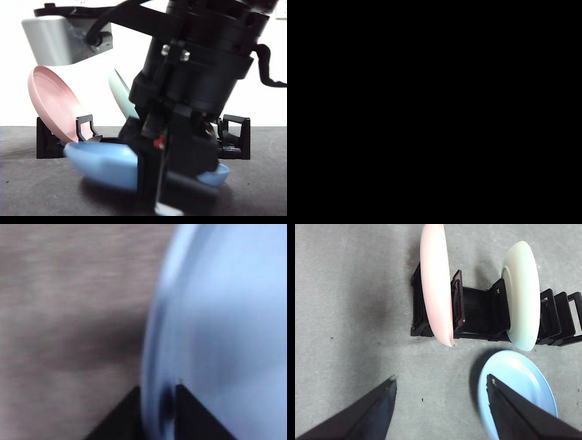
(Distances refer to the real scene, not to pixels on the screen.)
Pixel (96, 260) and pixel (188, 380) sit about 5.5 centimetres from each other.
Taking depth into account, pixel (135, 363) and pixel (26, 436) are 4.6 centimetres apart.
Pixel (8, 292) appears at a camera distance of 13.6 centimetres.
